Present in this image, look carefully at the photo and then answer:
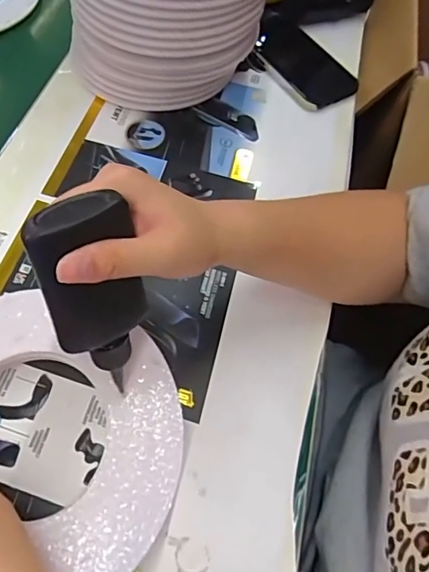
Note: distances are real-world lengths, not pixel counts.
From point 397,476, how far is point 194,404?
0.452ft

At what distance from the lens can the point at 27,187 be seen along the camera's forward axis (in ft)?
1.476

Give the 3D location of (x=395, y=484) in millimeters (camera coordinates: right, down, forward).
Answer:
(102, 110, 334)

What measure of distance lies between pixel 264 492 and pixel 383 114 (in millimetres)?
403

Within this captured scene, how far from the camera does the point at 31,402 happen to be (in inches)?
14.81

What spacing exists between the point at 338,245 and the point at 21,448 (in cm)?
26.9

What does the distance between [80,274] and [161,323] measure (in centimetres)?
17.6

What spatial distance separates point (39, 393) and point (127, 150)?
0.812ft

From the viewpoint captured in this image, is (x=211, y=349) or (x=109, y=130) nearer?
(x=211, y=349)

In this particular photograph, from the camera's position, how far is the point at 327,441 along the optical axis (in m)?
0.518

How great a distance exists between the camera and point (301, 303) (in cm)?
44.8

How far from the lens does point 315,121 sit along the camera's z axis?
1.792 ft

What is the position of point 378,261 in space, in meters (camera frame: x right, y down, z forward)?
(0.123, -0.024, 0.404)

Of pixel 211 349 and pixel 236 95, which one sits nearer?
pixel 211 349

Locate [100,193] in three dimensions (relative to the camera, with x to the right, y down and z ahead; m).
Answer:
(-0.061, -0.050, 0.251)

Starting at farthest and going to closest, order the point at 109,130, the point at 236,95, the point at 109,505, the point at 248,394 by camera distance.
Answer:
the point at 236,95 → the point at 109,130 → the point at 248,394 → the point at 109,505

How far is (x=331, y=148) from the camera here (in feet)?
1.820

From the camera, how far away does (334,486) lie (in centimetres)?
44.0

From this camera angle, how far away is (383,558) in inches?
13.01

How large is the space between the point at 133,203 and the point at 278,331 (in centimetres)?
21.3

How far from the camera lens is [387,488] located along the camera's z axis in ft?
1.133

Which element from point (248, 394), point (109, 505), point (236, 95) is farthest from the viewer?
point (236, 95)

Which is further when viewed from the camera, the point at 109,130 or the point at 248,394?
the point at 109,130
